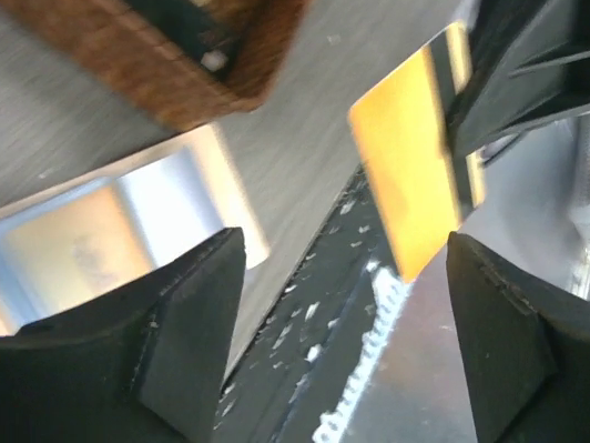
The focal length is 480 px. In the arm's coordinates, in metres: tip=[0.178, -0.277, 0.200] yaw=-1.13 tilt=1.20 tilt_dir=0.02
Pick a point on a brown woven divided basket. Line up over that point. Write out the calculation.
Brown woven divided basket: at (69, 9)
Going straight down, the gripper lands at: (120, 242)
Gap right in the picture ≈ -0.050 m
Gap up in the picture ≈ 0.103 m
Picture right, in the arm's axes = (cos(yaw), sin(yaw)) = (cos(-1.13), sin(-1.13)) = (0.427, -0.904)
Picture up, in the arm's axes = (-sin(yaw), cos(yaw)) = (0.904, 0.427)
Move = gap right × picture right + gap up × picture up = -0.050 × (0.427, -0.904) + 0.103 × (0.904, 0.427) = (0.072, 0.089) m
New position = tip + move = (0.178, -0.277) + (0.072, 0.089) = (0.250, -0.188) m
Distance to move = √(0.072² + 0.089²) = 0.114 m
Lined up before the move (within 0.02 m)? 0.114 ≥ 0.02, so no
